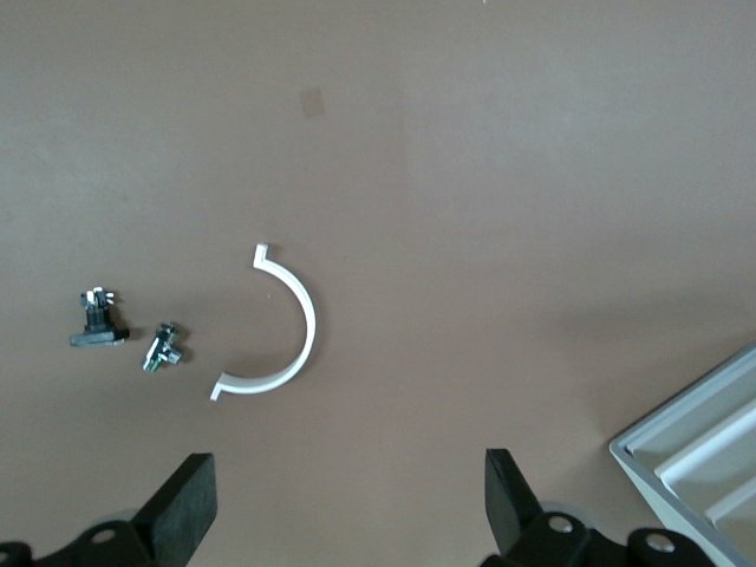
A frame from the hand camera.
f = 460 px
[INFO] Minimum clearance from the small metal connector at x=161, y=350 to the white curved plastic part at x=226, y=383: 4.9 cm
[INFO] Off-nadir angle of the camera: 11°
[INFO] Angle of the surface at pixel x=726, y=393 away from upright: 43°
